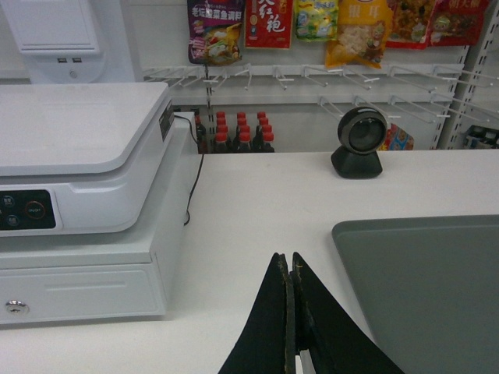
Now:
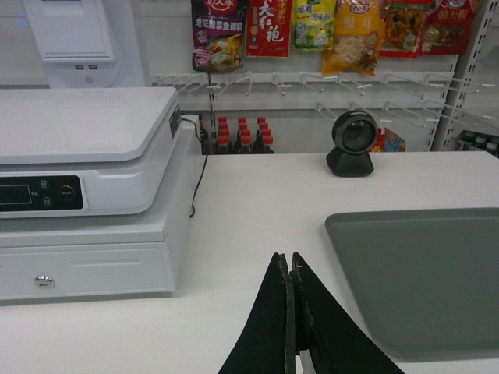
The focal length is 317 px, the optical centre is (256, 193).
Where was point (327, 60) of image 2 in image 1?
[331, 51]
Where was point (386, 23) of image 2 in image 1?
[393, 12]
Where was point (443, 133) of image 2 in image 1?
[450, 128]
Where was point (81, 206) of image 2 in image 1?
[53, 225]
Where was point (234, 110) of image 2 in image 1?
[233, 104]
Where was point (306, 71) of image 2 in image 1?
[308, 63]
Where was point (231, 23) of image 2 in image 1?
[230, 12]
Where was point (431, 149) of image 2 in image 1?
[438, 145]
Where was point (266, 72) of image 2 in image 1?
[266, 65]
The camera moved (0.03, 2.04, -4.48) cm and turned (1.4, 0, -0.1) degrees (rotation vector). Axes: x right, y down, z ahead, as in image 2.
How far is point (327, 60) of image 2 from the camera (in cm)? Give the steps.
In image 1: (331, 51)
Lens distortion: small
With the camera's turn undone = (331, 51) rotated by (-1.4, 0, 0.1) degrees = (330, 60)
Disparity in x = 330 - 327 = 3 px, too small to triangulate
Depth by eye ≈ 106.6 cm
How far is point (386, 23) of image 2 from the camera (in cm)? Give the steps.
In image 1: (393, 12)
Lens distortion: small
With the camera's turn undone = (393, 12) rotated by (-1.4, 0, 0.1) degrees = (391, 22)
Disparity in x = 391 - 386 = 5 px, too small to triangulate
Depth by eye ≈ 100.7 cm
